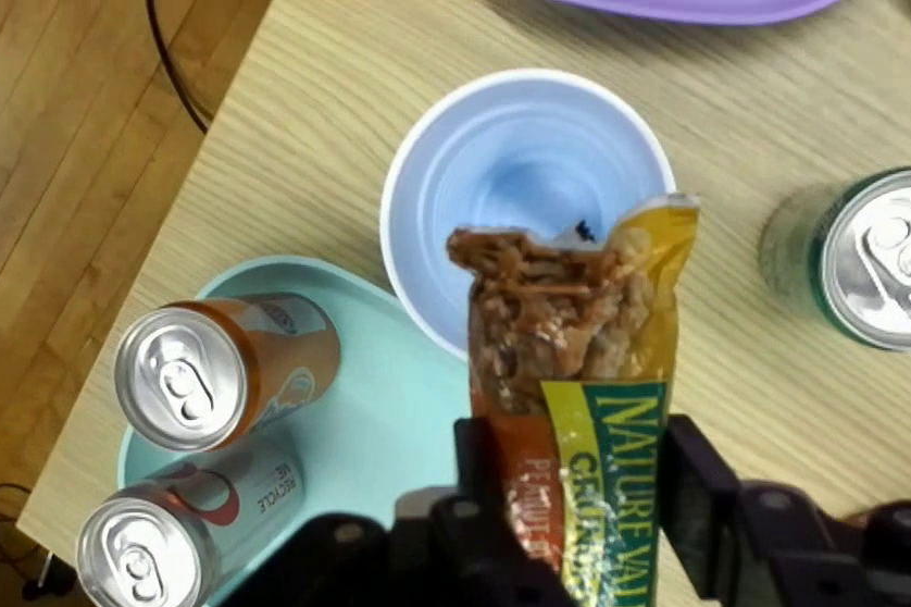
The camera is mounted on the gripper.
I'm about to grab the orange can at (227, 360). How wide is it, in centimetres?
Approximately 5.3 centimeters.
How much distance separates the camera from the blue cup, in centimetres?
Approximately 28.3 centimeters.
